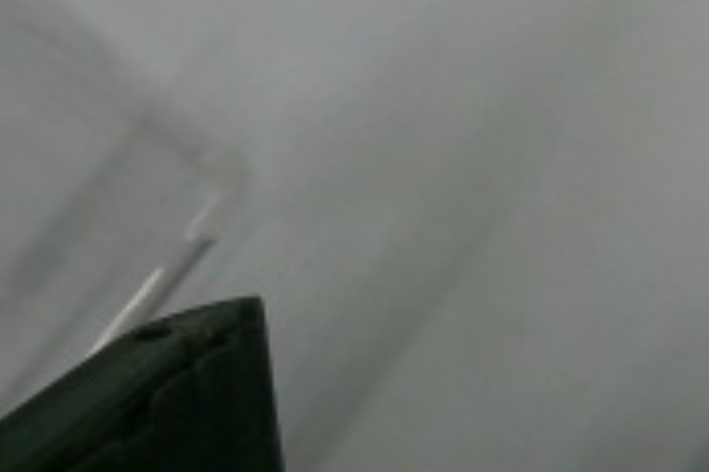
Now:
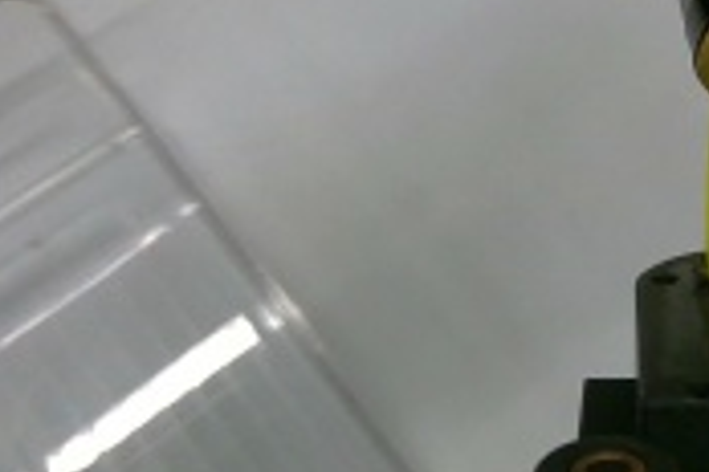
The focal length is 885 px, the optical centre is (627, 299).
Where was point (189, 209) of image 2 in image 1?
out of view
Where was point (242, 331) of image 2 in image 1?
out of view
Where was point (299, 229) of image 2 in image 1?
out of view
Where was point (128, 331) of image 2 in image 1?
out of view
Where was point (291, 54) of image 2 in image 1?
out of view
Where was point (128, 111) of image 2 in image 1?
out of view
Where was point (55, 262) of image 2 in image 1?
out of view
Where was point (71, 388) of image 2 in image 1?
out of view
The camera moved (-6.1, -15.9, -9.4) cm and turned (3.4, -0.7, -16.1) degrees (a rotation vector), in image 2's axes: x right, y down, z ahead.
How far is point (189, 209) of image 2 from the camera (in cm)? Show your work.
Match in image 1: out of view, so can't triangulate
Depth by eye ≈ 27.8 cm
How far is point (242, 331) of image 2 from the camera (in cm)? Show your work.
Match in image 1: out of view, so can't triangulate
Depth by eye ≈ 27.2 cm
